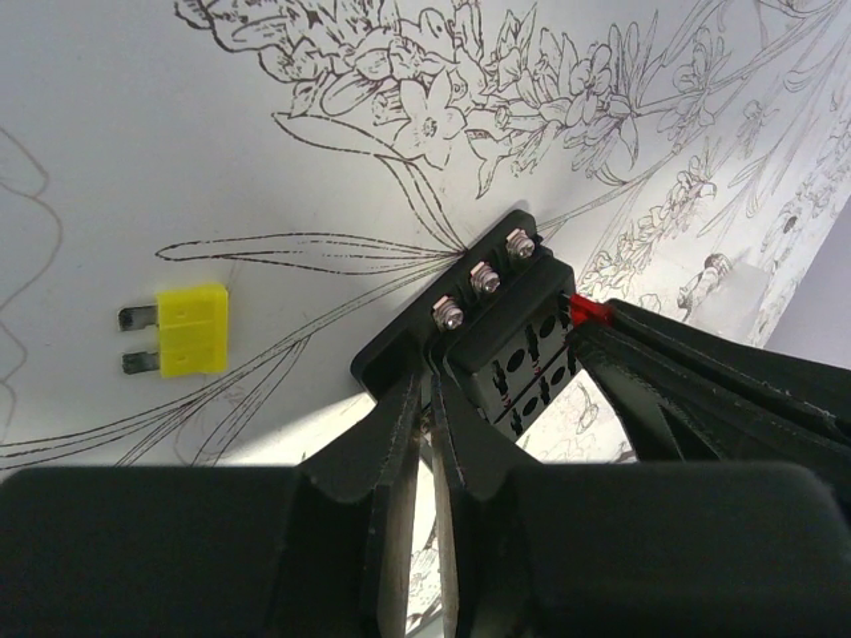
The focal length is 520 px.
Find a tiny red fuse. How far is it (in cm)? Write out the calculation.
Position in the image: (583, 309)
Edges: (571, 310), (610, 307)
Apparent size = √((610 - 571)² + (310 - 307)²) = 39 px
True size ≈ 1.1 cm
Distance = focal length · true size / apparent size = 520 · 1.1 / 39 = 14.7 cm
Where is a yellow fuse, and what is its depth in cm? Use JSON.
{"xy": [190, 318], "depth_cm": 10.0}
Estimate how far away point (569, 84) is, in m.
0.145
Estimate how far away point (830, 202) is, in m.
0.451
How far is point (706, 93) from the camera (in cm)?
20.2
